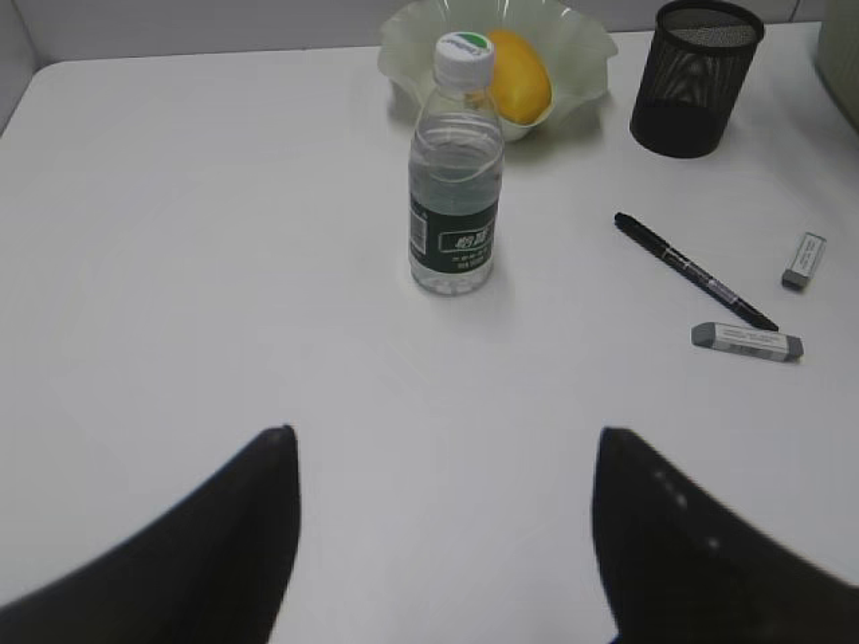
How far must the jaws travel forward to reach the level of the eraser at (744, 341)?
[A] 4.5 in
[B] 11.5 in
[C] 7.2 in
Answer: B
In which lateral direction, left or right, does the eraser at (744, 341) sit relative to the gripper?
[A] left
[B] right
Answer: B
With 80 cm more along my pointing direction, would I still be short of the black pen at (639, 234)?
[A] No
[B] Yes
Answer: A
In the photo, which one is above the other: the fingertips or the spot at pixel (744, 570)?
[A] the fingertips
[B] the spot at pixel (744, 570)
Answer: A
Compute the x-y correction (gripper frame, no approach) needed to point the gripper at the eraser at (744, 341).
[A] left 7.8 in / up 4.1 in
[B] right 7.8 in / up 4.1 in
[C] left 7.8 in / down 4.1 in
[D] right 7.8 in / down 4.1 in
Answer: D
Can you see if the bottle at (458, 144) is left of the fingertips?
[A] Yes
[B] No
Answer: B
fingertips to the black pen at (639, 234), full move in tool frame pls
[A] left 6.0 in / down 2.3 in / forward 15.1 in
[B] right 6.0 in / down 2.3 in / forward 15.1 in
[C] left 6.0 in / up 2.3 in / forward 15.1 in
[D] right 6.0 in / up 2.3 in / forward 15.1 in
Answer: B
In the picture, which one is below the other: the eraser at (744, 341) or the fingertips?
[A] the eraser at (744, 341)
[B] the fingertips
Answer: B
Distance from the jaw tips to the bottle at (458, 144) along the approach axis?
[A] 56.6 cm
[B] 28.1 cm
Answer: B
